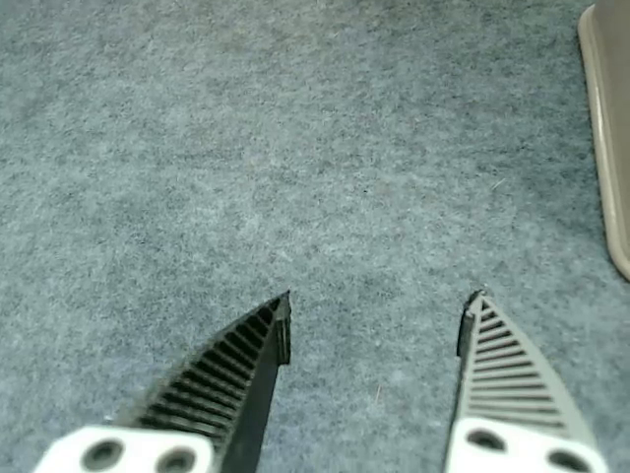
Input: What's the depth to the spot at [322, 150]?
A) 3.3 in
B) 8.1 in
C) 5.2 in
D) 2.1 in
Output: B)
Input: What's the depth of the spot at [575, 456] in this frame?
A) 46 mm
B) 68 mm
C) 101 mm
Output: B)
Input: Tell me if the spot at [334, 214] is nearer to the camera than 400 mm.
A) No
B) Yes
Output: B)
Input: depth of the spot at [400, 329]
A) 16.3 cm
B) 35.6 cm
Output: A)
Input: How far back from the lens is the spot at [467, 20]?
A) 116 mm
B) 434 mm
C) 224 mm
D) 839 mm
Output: C)
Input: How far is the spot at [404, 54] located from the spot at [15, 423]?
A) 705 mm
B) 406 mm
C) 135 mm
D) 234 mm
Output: D)
